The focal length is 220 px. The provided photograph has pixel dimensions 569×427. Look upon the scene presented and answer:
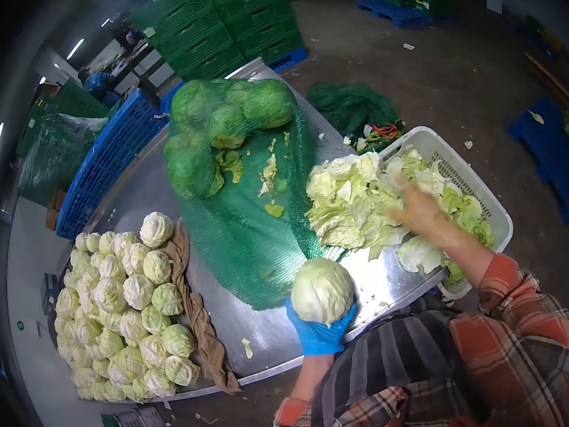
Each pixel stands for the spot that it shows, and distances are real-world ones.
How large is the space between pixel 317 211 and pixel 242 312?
341 millimetres

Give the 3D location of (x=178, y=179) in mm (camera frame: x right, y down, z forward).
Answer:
(-320, -104, 613)

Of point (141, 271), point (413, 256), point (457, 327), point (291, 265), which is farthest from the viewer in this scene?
point (141, 271)

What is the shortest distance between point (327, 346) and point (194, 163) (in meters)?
0.580

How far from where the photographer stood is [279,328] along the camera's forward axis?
0.520 metres

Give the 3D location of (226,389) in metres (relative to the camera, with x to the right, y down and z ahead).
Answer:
(-0.174, 0.480, 0.456)

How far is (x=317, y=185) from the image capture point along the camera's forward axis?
0.579 metres

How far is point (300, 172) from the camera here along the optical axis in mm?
548

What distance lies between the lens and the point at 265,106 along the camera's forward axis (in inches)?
22.68

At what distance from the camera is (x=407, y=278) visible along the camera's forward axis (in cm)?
44.9

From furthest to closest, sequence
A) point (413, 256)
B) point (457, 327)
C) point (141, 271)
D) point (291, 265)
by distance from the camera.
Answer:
point (141, 271), point (291, 265), point (413, 256), point (457, 327)

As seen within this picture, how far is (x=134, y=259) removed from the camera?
0.646 meters

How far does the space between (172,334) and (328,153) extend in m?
0.702

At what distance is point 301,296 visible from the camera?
14.12 inches

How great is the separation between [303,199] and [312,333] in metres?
0.314

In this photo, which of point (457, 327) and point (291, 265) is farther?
point (291, 265)

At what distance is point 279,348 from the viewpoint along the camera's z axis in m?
0.504

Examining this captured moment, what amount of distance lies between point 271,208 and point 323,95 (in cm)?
84.0

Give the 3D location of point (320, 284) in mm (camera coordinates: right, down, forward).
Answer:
(58, 116, 348)

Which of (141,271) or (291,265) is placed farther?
(141,271)

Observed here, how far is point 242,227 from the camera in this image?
1.938ft

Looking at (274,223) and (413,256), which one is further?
(274,223)

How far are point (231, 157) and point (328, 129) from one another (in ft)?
1.082
